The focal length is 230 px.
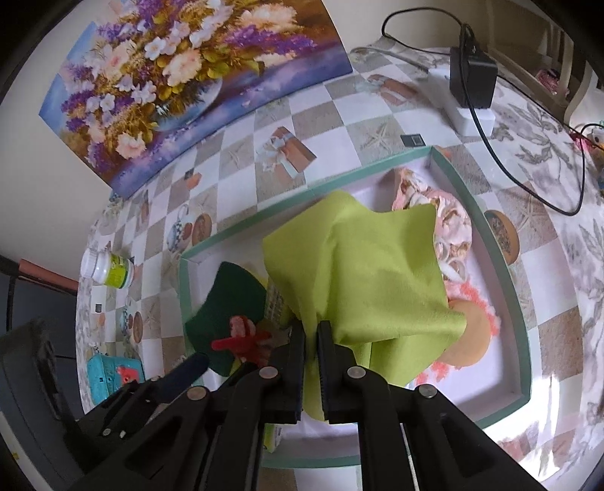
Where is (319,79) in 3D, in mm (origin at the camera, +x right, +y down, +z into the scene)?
(22, -303, 287)

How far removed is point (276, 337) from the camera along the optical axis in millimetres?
177

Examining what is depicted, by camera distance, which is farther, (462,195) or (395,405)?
(462,195)

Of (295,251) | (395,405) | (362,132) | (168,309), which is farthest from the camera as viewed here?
(168,309)

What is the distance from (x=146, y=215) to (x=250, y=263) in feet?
1.01

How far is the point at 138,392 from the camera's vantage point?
0.11 metres

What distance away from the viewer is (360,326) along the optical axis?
0.362 ft

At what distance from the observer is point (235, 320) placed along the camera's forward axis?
17.3cm

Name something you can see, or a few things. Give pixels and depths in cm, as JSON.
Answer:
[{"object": "pink patterned cloth", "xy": [449, 219], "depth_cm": 15.3}, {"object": "lime green cloth", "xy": [362, 264], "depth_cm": 12.8}]

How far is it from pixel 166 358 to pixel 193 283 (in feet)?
0.40

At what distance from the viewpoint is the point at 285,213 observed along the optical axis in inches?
8.85

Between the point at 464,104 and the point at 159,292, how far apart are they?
0.46 meters

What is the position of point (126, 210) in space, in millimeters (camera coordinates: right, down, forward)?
(-443, -138, 435)

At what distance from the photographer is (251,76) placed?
27.3 centimetres

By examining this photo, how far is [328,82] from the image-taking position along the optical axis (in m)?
0.28

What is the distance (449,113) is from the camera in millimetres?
194

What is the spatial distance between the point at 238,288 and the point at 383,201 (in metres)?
0.15

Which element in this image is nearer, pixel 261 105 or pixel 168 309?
pixel 168 309
